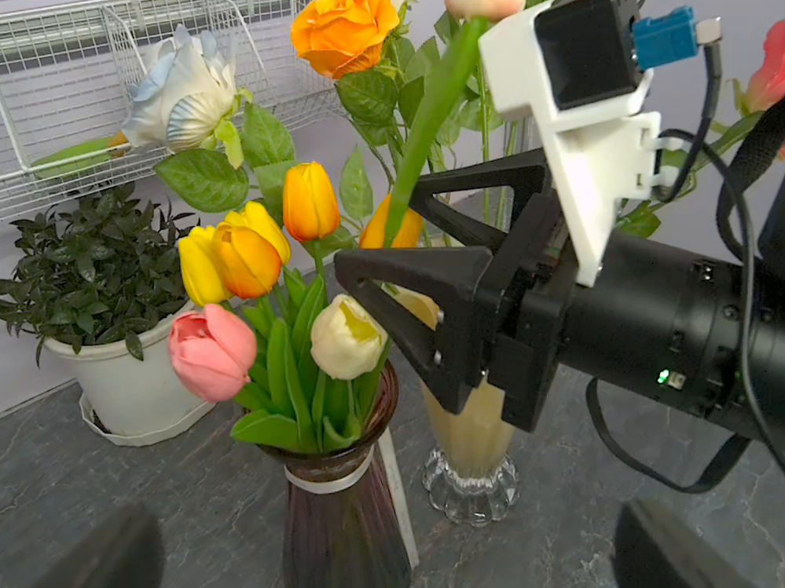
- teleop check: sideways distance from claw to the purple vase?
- Left 0.021m
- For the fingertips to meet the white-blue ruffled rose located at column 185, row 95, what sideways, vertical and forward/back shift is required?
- Left 0.114m, up 0.012m and forward 0.251m
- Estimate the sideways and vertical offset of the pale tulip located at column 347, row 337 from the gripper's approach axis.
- Left 0.014m and down 0.073m
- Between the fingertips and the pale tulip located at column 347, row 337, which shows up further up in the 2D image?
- The pale tulip located at column 347, row 337
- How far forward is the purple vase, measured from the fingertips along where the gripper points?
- 0.165m
